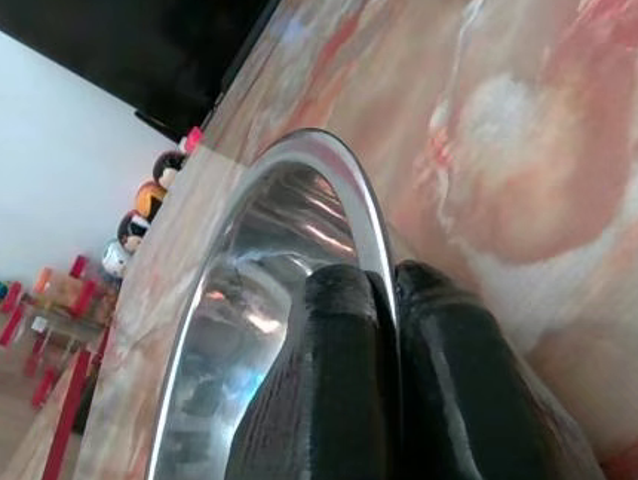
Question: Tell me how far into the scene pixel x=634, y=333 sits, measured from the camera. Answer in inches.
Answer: 4.6 in

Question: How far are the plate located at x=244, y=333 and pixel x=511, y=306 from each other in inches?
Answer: 3.8 in

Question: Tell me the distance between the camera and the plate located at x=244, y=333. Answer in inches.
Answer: 8.2 in

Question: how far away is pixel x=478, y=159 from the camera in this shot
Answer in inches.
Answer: 7.6 in

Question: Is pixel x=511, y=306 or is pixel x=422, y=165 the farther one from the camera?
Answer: Pixel x=422, y=165

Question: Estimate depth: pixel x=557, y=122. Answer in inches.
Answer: 6.7 in

